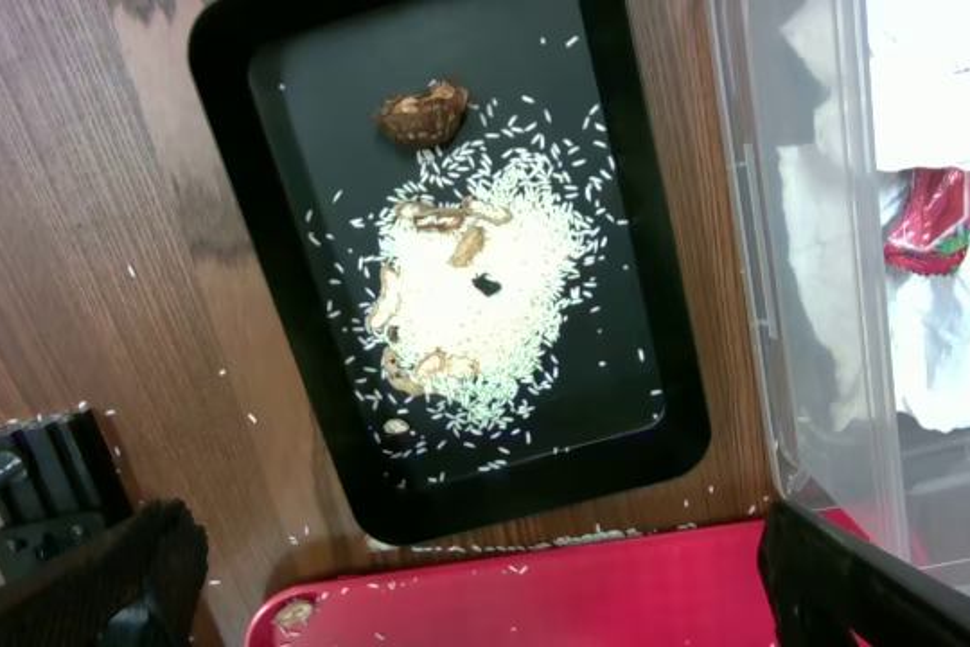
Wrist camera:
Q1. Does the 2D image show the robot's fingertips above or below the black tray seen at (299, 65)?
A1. The robot's fingertips appear below the black tray seen at (299, 65) in the 2D image.

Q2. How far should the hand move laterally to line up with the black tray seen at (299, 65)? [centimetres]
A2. Probably 8.9 centimetres to the left.

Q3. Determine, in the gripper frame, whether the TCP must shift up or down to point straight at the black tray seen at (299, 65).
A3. Move up.

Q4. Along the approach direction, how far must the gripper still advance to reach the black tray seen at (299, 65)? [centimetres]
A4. The black tray seen at (299, 65): 23.9 centimetres.

